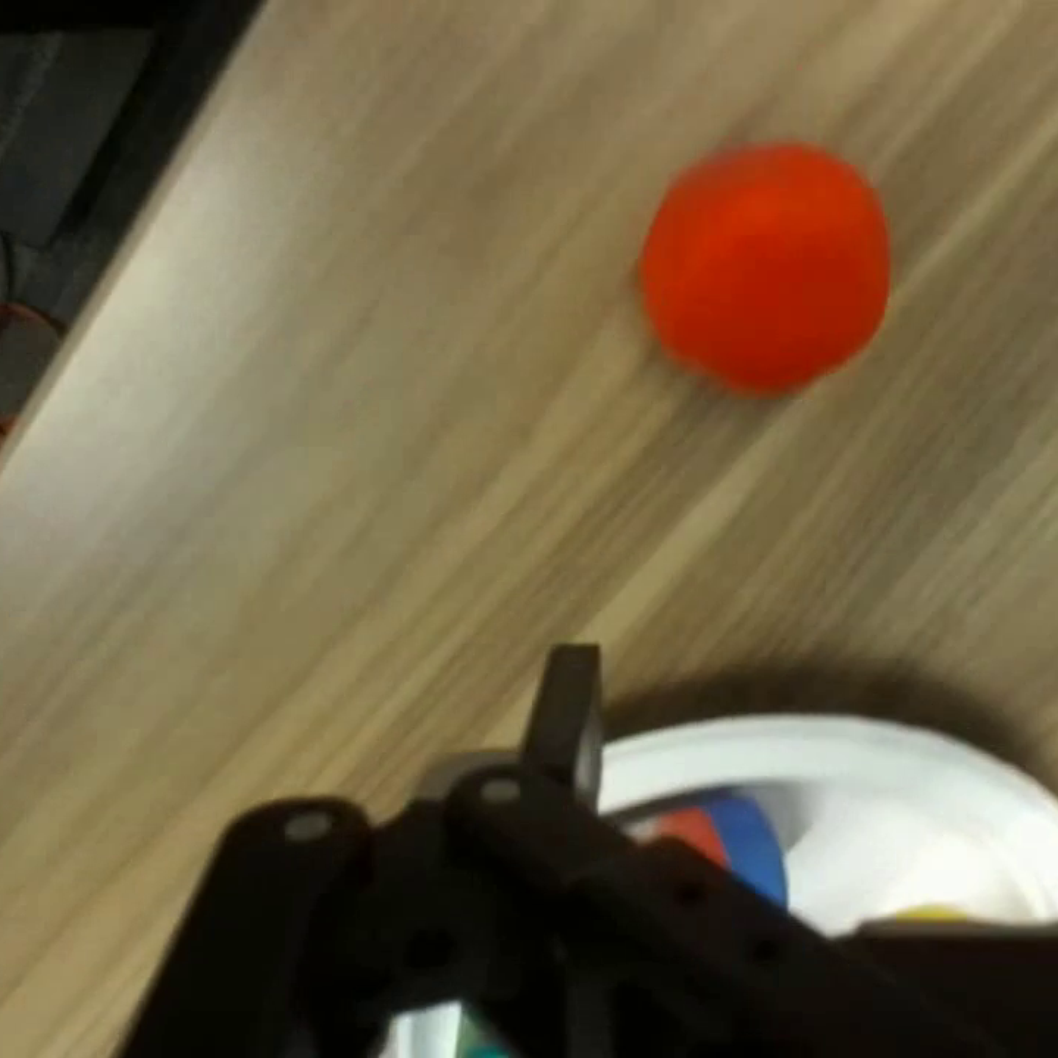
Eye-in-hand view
### width of the ball near (767, 269)?
[a] 2.1 cm
[b] 1.0 cm
[c] 4.5 cm
[d] 9.5 cm
[c] 4.5 cm

### Along the viewing direction, how far away is the ball near (767, 269)?
[a] 17.7 cm
[b] 30.5 cm
[a] 17.7 cm

### In this picture, how far from the camera is the plate near (979, 822)?
[a] 26.9 cm
[b] 13.1 cm
[a] 26.9 cm

